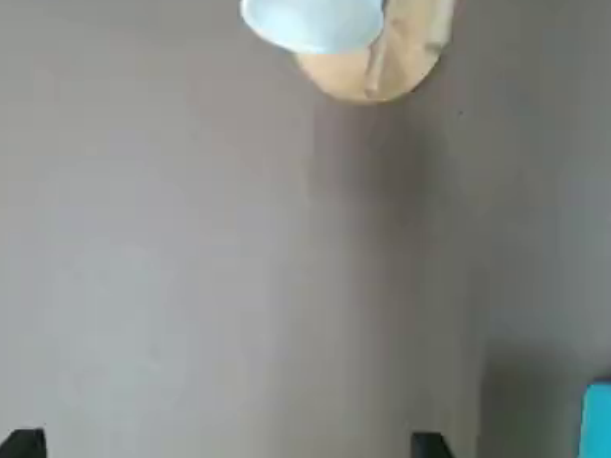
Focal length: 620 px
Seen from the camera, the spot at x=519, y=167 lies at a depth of 0.62 m.
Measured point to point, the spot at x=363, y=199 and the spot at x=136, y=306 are 0.25 m apart.
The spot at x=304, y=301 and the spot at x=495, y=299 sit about 0.19 m from each other.
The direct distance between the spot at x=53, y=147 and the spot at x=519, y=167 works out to 0.46 m.
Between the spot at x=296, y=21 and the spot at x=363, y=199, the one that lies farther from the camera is the spot at x=363, y=199.
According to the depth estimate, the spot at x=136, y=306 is 0.61 m from the camera.
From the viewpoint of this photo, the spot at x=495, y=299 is 0.63 m away.
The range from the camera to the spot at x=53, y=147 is 0.59 m.
